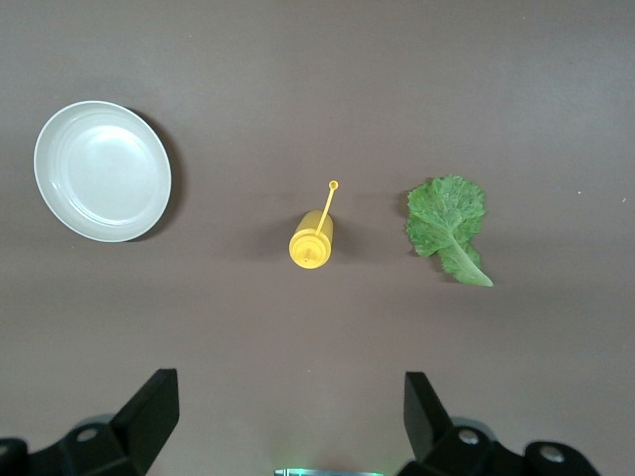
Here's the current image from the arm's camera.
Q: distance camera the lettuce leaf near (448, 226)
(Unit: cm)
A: 54.0 cm
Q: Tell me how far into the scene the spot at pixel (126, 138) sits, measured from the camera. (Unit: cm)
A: 55.2 cm
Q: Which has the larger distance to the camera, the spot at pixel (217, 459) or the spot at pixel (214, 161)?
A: The spot at pixel (217, 459)
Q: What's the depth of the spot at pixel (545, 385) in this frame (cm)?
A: 61.7 cm
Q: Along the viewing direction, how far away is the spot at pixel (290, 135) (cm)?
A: 54.7 cm
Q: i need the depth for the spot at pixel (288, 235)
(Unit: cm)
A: 58.1 cm
